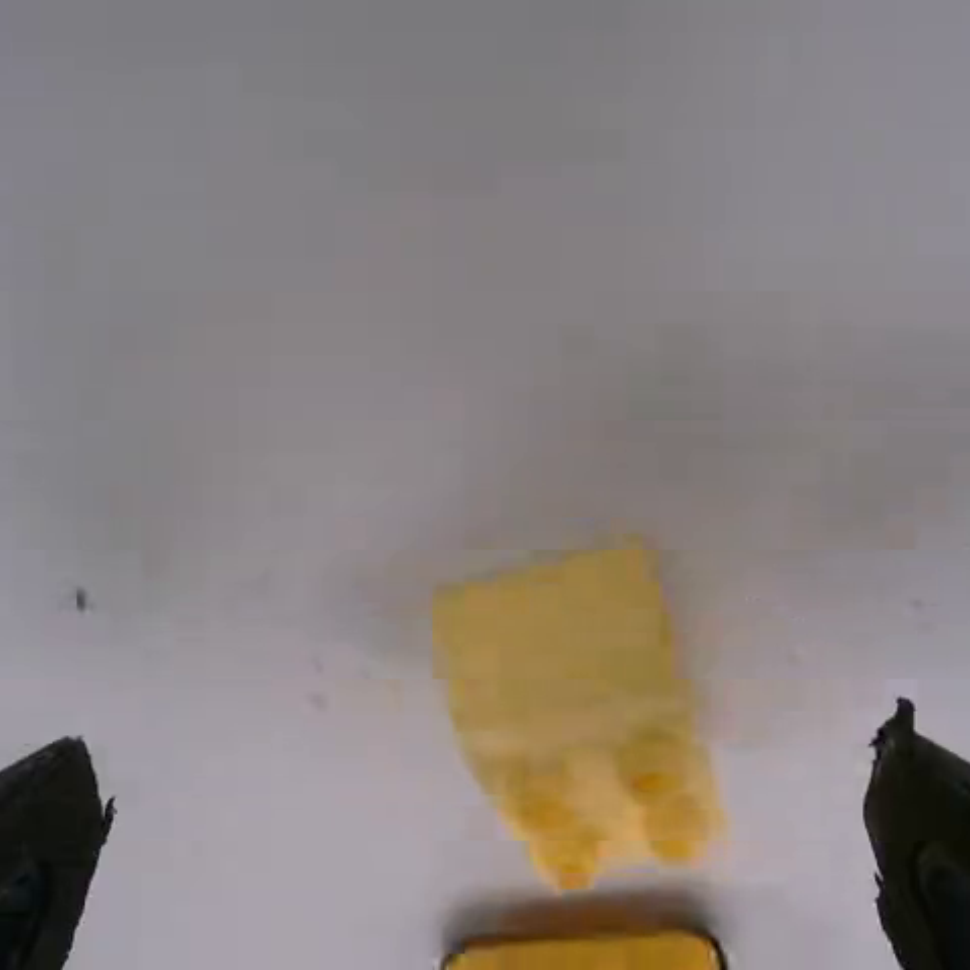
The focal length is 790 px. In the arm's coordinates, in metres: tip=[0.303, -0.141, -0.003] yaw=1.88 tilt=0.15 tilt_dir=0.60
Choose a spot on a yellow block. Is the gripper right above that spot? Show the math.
Yellow block: at (576, 700)
Going straight down, the gripper lands at: (479, 668)
Error right in the image ≈ 0.013 m
Error up in the image ≈ -0.002 m
Image right, in the arm's axes = (cos(yaw), sin(yaw)) = (cos(1.88), sin(1.88)) = (-0.304, 0.953)
Image up, in the arm's axes = (-sin(yaw), cos(yaw)) = (-0.953, -0.304)
Move = error right × image right + error up × image up = 0.013 × (-0.304, 0.953) + (-0.002) × (-0.953, -0.304) = (-0.002, 0.013) m
Goal = tip + move = (0.303, -0.141) + (-0.002, 0.013) = (0.301, -0.128) m
Distance to move = √((-0.002)² + 0.013²) = 0.013 m
Lined up (within 0.02 m)? 0.013 < 0.02, so yes
